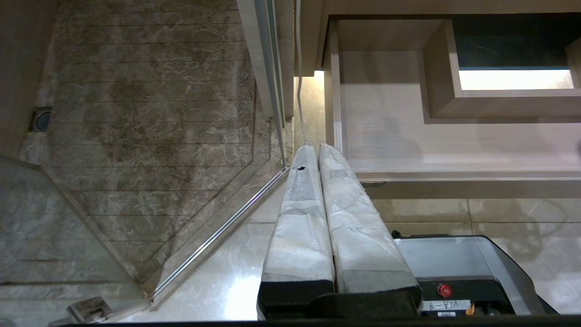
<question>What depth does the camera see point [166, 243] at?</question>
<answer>0.909 m.</answer>
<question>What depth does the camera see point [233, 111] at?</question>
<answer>1.026 m.</answer>
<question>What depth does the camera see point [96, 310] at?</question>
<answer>0.627 m.</answer>
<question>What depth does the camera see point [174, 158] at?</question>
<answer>0.978 m.</answer>
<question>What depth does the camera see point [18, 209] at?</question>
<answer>0.963 m.</answer>
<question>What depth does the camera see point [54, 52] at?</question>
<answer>1.115 m.</answer>
